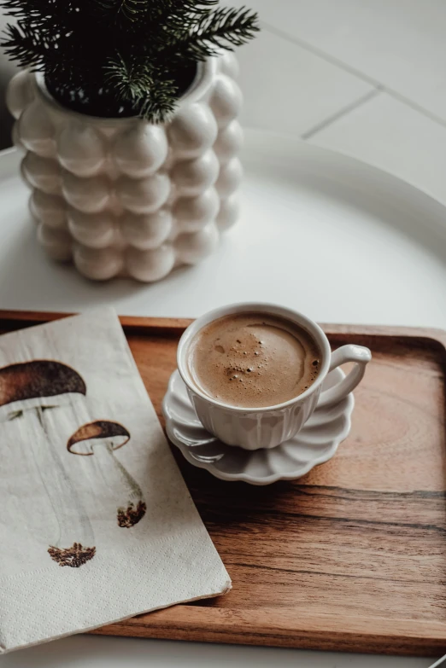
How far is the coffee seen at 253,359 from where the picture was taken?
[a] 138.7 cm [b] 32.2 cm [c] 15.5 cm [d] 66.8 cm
[d]

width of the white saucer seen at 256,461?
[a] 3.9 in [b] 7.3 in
[a]

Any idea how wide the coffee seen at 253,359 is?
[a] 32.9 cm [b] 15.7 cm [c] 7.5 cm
[c]

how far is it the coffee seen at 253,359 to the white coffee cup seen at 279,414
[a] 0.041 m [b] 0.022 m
[a]

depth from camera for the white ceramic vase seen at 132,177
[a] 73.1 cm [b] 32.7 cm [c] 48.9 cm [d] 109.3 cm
[a]

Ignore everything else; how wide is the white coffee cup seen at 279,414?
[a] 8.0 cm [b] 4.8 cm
[a]

